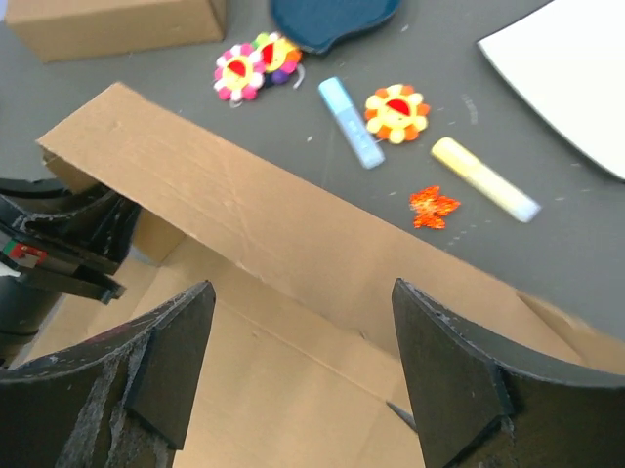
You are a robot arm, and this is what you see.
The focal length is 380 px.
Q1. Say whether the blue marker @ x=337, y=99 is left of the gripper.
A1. no

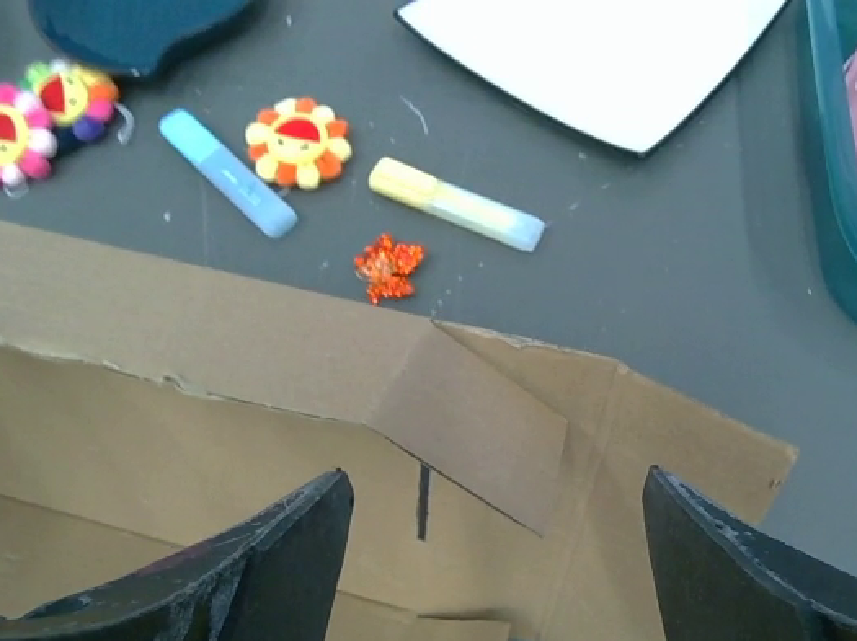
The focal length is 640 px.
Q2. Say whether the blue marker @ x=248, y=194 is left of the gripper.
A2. yes

